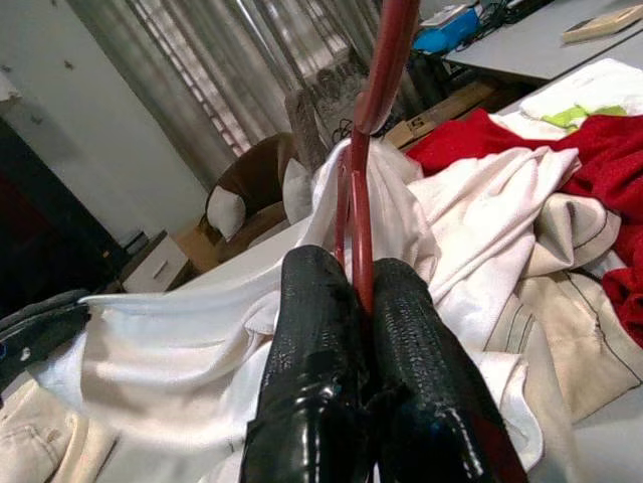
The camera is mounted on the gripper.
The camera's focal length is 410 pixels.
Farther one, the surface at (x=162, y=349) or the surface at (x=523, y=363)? The surface at (x=162, y=349)
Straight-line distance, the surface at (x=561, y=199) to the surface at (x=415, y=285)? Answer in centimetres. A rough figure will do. About 26cm
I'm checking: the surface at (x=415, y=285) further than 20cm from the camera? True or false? False
